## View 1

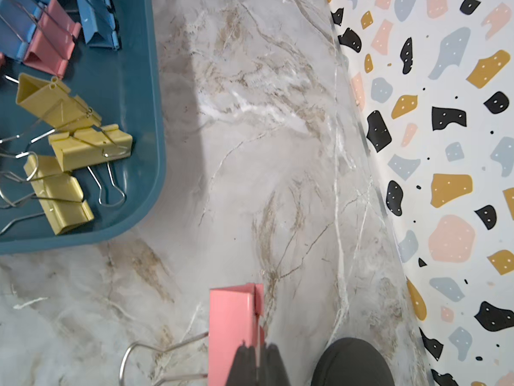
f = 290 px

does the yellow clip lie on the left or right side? left
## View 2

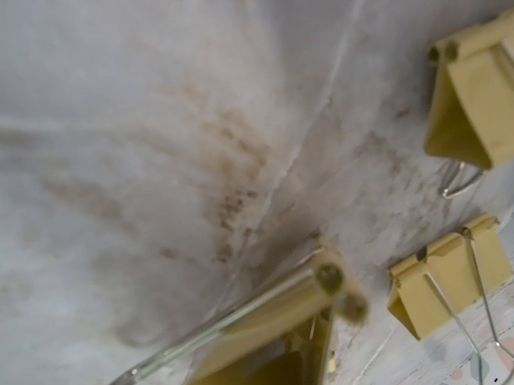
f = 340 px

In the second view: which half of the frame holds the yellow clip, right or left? right
